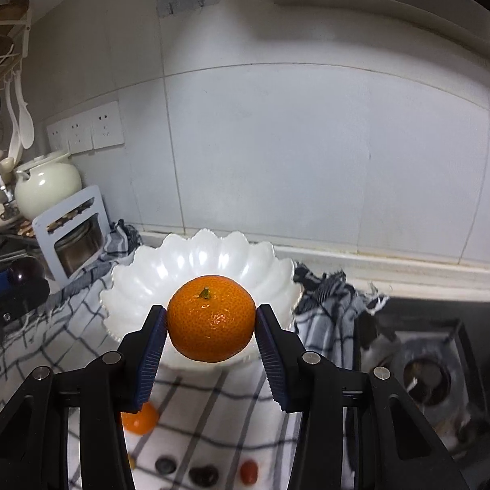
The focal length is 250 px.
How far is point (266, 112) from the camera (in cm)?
33.5
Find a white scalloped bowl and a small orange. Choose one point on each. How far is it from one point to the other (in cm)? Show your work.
White scalloped bowl: at (156, 272), depth: about 42.4 cm
Small orange: at (210, 312), depth: about 10.8 cm
Gap in the image plane: about 9.6 cm
Depth gap = 42.4 - 10.8 = 31.6 cm
Distance = sqrt(gap in the image plane^2 + depth gap^2) = sqrt(9.6^2 + 31.6^2) = 33.0 cm
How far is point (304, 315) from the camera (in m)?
0.343
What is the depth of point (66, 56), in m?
0.367
